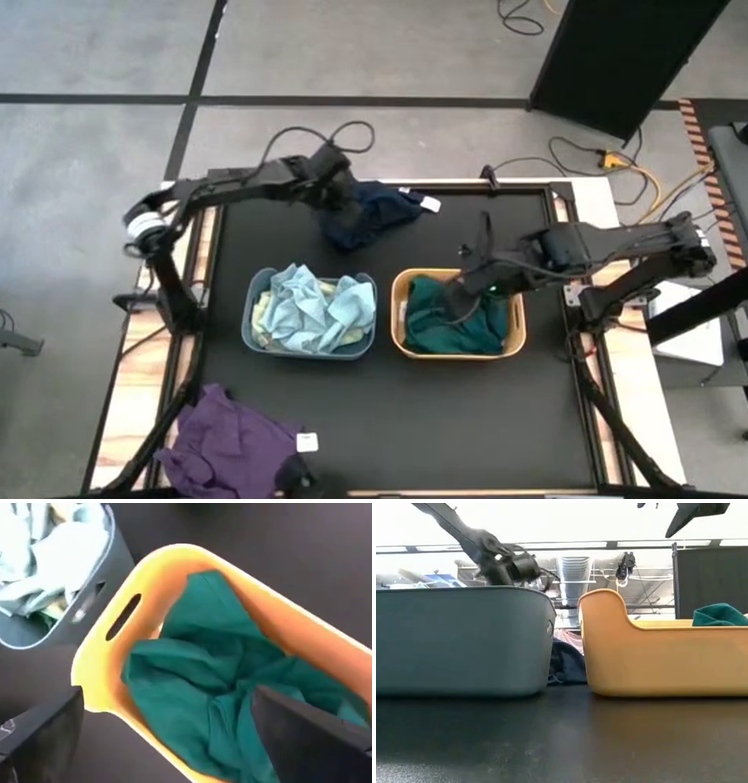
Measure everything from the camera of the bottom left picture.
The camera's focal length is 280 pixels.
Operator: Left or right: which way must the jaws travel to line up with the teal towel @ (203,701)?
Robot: Right!
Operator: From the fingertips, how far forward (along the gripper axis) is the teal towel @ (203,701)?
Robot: 16.2 cm or so.
